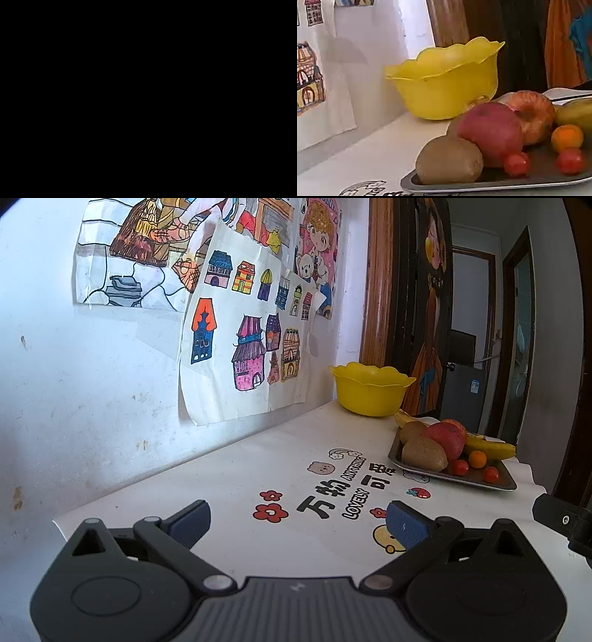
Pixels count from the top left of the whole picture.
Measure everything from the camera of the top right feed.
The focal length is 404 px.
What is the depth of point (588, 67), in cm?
134.5
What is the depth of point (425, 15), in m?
0.818
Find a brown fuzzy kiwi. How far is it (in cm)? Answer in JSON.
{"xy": [449, 160], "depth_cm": 37.3}
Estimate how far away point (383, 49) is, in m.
0.766
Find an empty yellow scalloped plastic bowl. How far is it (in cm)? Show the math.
Position in the image: (445, 82)
Edge pixels: (402, 100), (498, 56)
Size in pixels = sqrt((498 - 402)^2 + (100 - 56)^2) = 106 px
True size ≈ 17.9 cm
Depth = focal length * true size / size in pixels = 404 * 17.9 / 106 = 68.2 cm
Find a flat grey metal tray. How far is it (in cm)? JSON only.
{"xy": [590, 171], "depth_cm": 32.2}
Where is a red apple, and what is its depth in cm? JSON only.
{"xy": [491, 131], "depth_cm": 38.9}
